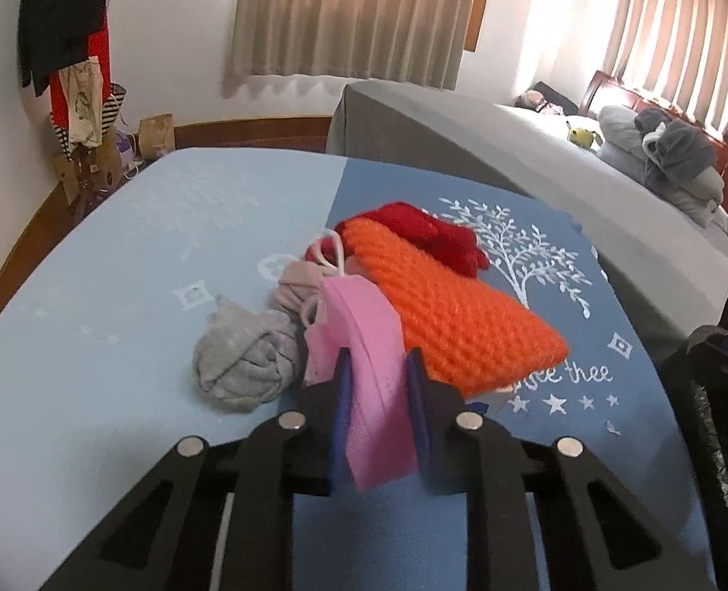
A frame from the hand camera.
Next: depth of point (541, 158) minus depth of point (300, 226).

0.53 m

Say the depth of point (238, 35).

1.29 m

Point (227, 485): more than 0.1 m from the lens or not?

No

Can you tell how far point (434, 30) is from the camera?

1.62 m

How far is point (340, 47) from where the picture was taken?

1.56 m

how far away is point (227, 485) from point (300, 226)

0.25 m

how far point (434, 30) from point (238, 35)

1.23 m

